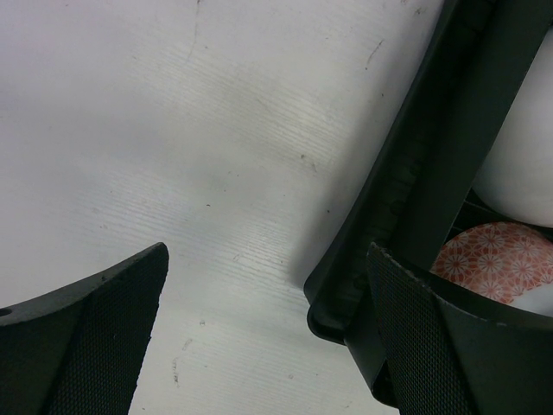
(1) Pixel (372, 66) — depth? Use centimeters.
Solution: 24.3 cm
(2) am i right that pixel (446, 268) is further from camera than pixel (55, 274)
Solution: no
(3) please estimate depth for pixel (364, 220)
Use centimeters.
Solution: 23.3 cm
